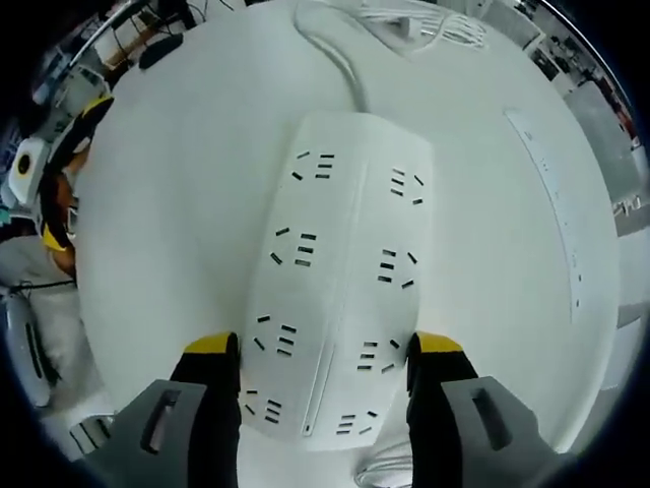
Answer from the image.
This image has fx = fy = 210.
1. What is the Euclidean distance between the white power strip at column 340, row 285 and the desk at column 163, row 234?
5.8 inches
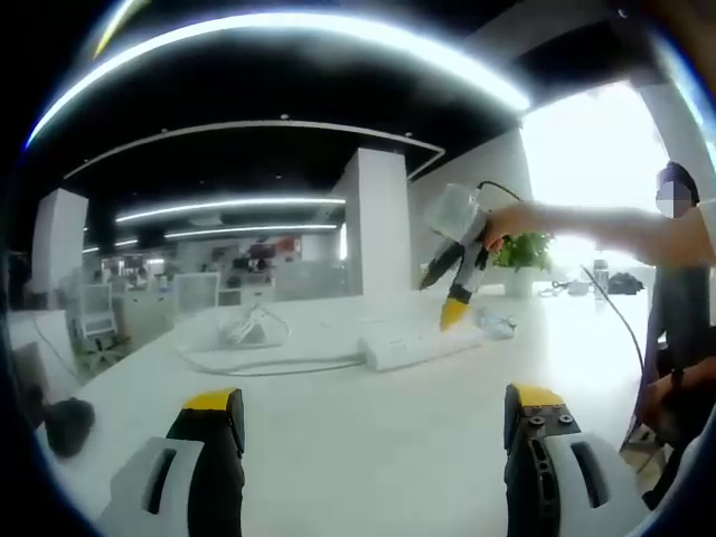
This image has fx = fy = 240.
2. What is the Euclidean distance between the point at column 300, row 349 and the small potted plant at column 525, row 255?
33.9 inches
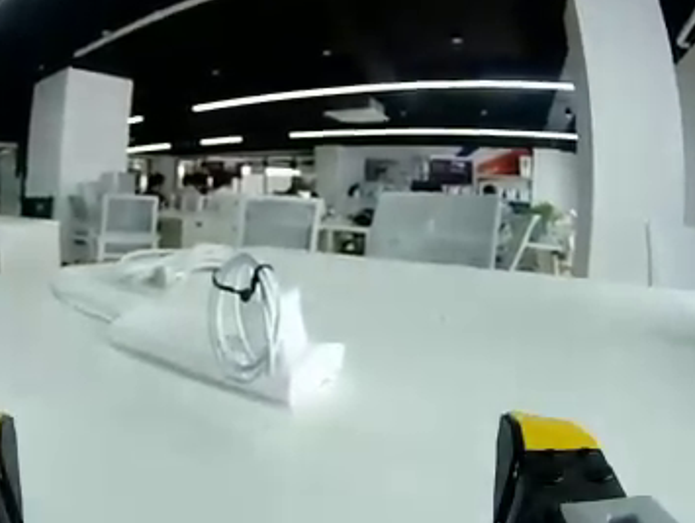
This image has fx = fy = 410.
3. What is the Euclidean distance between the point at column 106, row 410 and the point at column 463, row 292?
24.3 inches
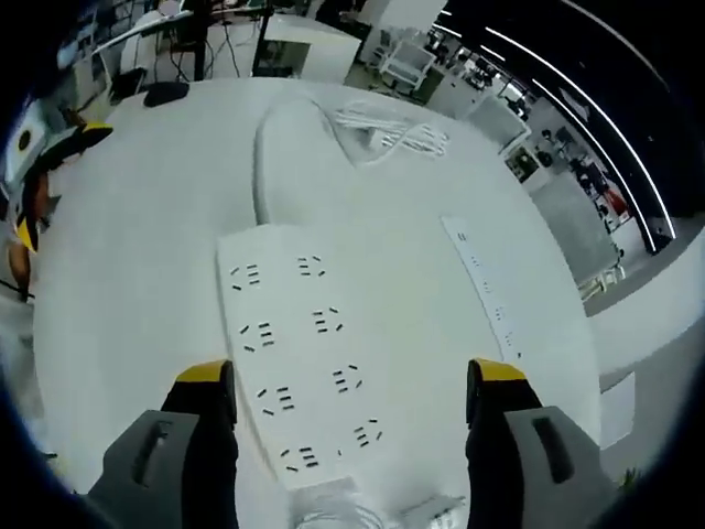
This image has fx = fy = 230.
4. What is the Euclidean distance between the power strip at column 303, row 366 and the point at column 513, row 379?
4.9 inches
